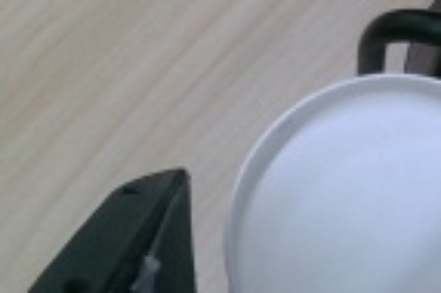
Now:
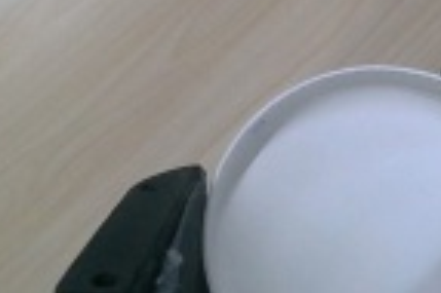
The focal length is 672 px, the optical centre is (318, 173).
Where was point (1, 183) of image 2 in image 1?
out of view
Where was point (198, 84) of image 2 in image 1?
out of view
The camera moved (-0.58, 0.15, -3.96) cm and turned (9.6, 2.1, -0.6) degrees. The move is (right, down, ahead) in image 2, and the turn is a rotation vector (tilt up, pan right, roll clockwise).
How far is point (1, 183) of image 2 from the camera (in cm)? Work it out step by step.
Match in image 1: out of view, so can't triangulate
Depth by eye ≈ 30.5 cm
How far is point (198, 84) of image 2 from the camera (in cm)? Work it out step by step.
Match in image 1: out of view, so can't triangulate
Depth by eye ≈ 32.9 cm
